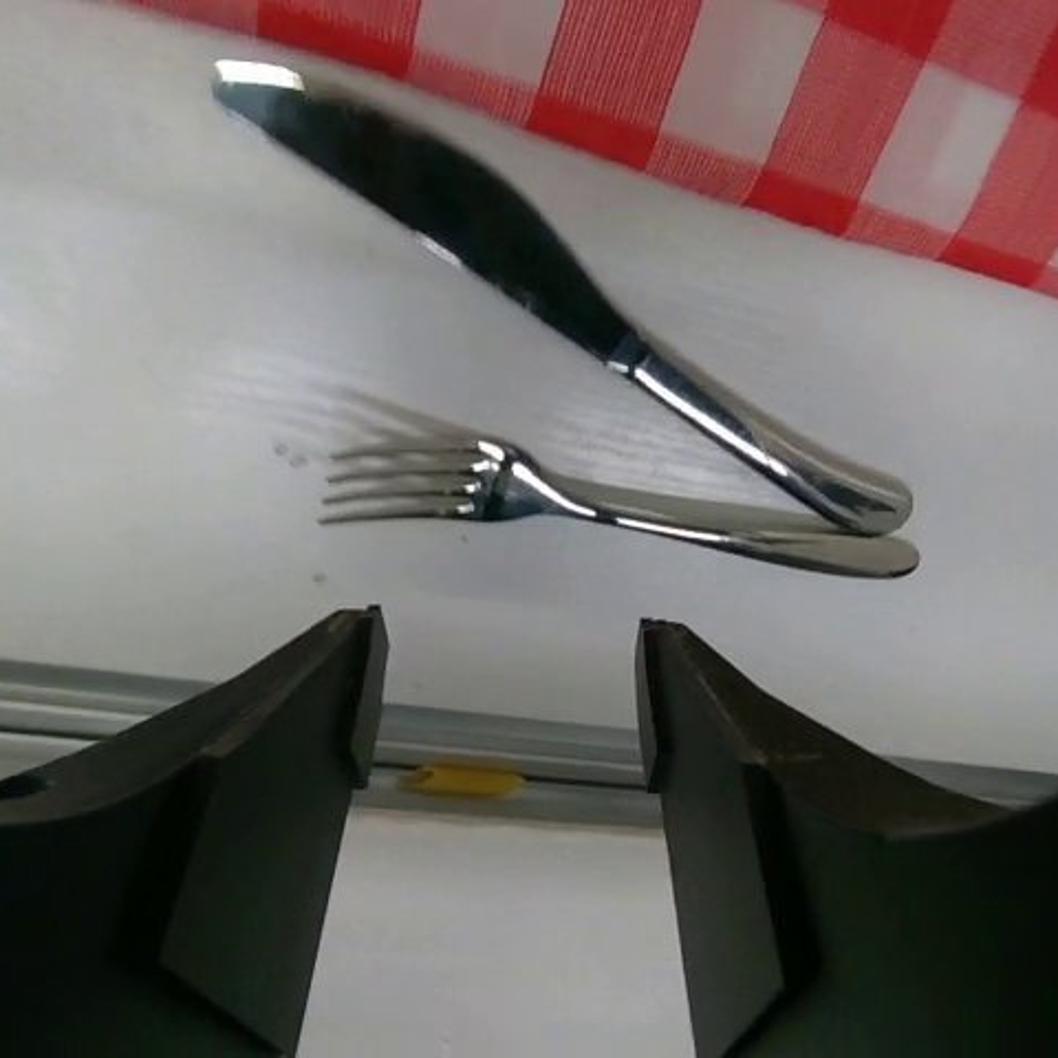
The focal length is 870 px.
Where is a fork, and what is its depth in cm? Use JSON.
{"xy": [463, 479], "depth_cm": 24.2}
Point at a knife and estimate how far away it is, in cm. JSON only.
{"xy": [463, 210], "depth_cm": 20.2}
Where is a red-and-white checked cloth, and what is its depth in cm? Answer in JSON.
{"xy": [1041, 144], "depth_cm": 20.7}
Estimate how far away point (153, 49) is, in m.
0.17
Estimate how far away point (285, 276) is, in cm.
20.5
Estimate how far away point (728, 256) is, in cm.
22.0
